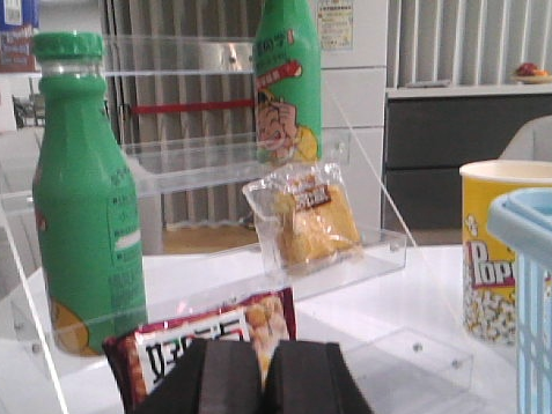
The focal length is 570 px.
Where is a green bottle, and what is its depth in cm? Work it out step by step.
Location: (88, 197)
Endpoints: (33, 199), (135, 184)
Size in the image = √((135 - 33)² + (199 - 184)²) = 103 px
True size ≈ 6.3 cm
Distance = focal length · true size / size in the image = 570 · 6.3 / 103 = 34.9 cm
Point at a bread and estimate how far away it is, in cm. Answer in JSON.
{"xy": [314, 219], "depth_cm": 50.8}
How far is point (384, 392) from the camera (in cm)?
51.5
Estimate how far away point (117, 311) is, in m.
0.378
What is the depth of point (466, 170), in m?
0.584
